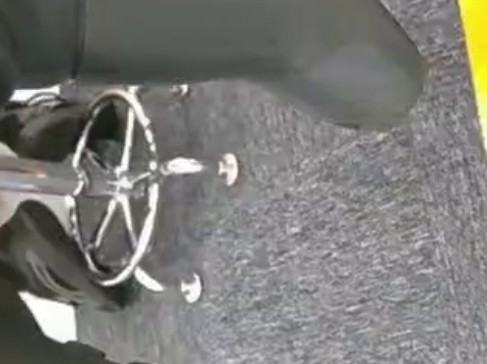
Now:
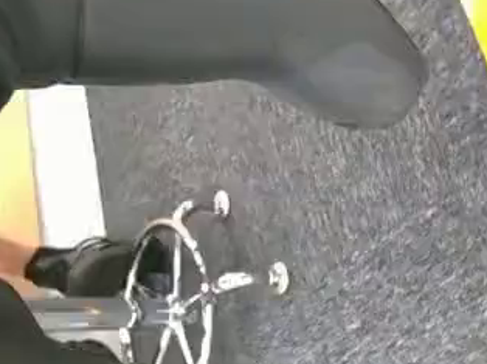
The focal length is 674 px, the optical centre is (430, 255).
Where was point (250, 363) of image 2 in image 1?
[191, 245]
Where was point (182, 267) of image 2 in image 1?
[133, 139]
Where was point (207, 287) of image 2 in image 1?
[155, 166]
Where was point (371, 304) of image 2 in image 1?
[313, 212]
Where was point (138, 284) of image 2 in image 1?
[88, 149]
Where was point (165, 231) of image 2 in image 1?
[120, 102]
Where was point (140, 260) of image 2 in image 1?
[91, 128]
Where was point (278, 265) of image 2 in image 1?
[229, 156]
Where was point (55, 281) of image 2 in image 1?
[2, 132]
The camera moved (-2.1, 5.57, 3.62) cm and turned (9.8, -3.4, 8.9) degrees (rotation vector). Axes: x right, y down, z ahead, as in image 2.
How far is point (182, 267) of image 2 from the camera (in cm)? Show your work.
In image 1: (133, 139)
Lens distortion: small
Without the rotation = (133, 139) rotated by (-9.8, 3.4, -8.9) degrees = (177, 299)
Shift in y = 299 - 267 = 32 px
Pixels from centre = 299 - 255 = 44 px
Depth = (focal length * move down - pixels from centre * move ahead) / shift = (674 * 5.57 - 44 * 3.62) / 32 = (3754.18 - 159.28) / 32 = 3594.9 / 32 = 112.3 cm
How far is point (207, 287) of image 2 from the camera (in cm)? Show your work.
In image 1: (155, 166)
Lens distortion: small
Without the rotation = (155, 166) rotated by (-9.8, 3.4, -8.9) degrees = (200, 321)
Shift in y = 321 - 287 = 34 px
Pixels from centre = 321 - 255 = 66 px
Depth = (focal length * move down - pixels from centre * move ahead) / shift = (674 * 5.57 - 66 * 3.62) / 34 = (3754.18 - 238.92) / 34 = 3515.26 / 34 = 103.4 cm
